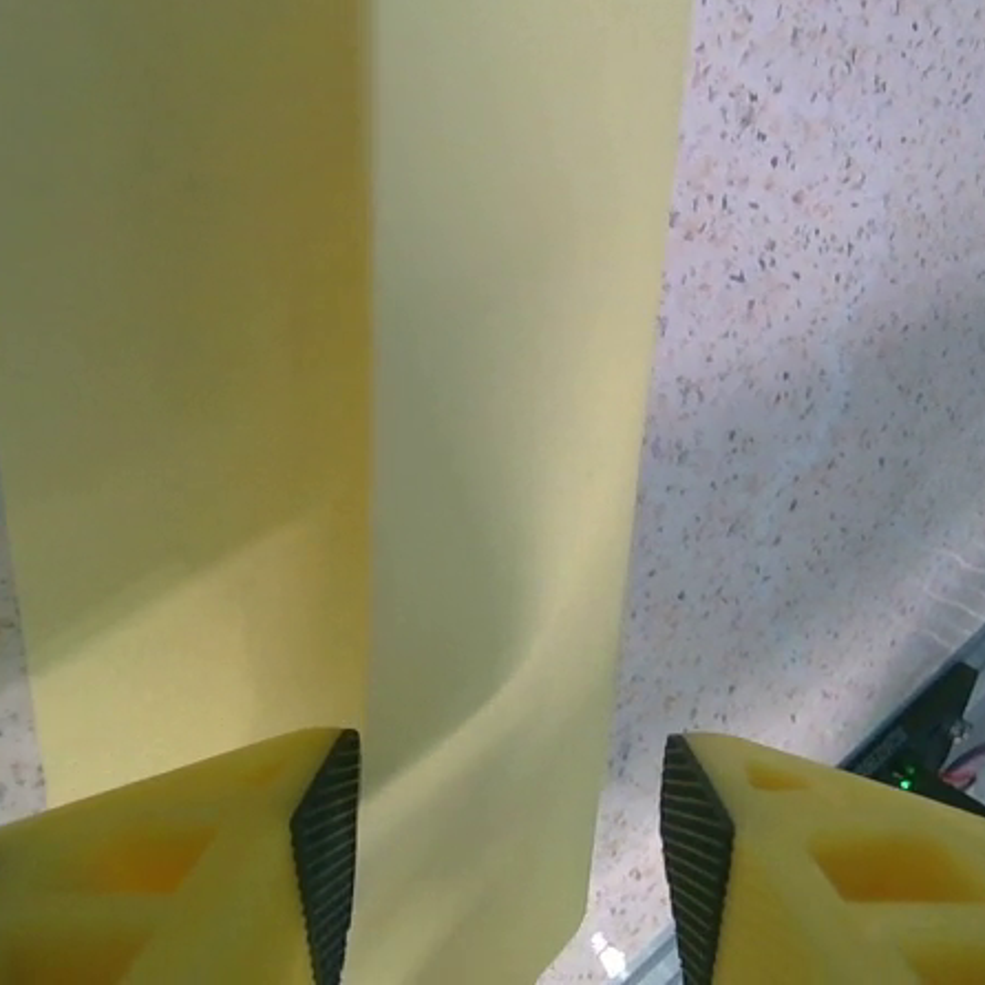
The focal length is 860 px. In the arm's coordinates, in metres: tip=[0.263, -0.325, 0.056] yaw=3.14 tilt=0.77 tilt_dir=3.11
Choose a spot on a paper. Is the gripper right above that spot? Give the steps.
Paper: at (272, 157)
Spot straight below the gripper: (304, 595)
Gap right in the image ~ 0.004 m
Gap up in the image ~ 0.059 m
Image right, in the arm's axes = (cos(yaw), sin(yaw)) = (cos(3.14), sin(3.14)) = (-1.000, 0.002)
Image up, in the arm's axes = (-sin(yaw), cos(yaw)) = (-0.002, -1.000)
Move = gap right * image right + gap up * image up = 0.004 * (-1.000, 0.002) + 0.059 * (-0.002, -1.000) = (-0.004, -0.059) m
Target = tip + move = (0.263, -0.325) + (-0.004, -0.059) = (0.259, -0.384) m
Distance to move = sqrt((-0.004)**2 + (-0.059)**2) = 0.059 m
Lined up (within 0.02 m)? 0.059 >= 0.02, so no
